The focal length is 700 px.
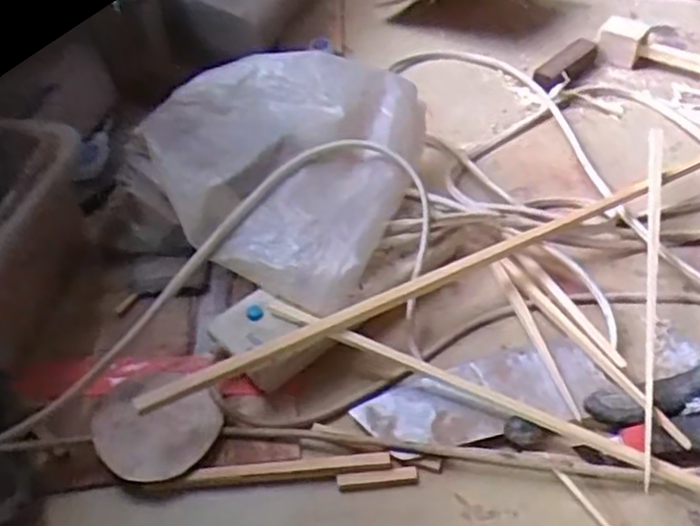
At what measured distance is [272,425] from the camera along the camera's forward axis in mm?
521

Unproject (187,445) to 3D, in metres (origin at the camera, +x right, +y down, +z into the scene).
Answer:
(-0.119, 0.133, 0.509)

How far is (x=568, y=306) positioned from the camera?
584 millimetres

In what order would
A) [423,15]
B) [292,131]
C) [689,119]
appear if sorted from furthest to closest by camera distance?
[423,15], [689,119], [292,131]

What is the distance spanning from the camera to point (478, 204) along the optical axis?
2.063 feet

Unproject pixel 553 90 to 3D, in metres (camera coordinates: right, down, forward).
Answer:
(0.226, -0.192, 0.776)

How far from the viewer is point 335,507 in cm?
48.5

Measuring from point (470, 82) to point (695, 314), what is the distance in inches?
15.37

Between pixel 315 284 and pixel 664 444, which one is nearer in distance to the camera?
pixel 664 444

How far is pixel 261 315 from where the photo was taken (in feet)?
1.822

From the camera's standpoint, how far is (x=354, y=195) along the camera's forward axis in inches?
23.20

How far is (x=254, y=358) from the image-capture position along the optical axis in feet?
1.675

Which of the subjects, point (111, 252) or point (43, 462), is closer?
point (43, 462)

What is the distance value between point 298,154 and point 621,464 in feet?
1.180

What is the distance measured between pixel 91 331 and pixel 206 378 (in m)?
0.144

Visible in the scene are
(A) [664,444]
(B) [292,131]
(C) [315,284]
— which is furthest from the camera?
(B) [292,131]

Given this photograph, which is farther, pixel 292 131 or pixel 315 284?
pixel 292 131

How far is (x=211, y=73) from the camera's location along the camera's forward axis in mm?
684

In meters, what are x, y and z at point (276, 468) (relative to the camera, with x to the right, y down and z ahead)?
(-0.053, 0.146, 0.497)

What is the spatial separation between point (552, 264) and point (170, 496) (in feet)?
1.198

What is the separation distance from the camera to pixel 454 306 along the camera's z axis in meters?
0.595

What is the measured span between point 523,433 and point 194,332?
0.277 meters

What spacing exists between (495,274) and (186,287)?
27.3cm
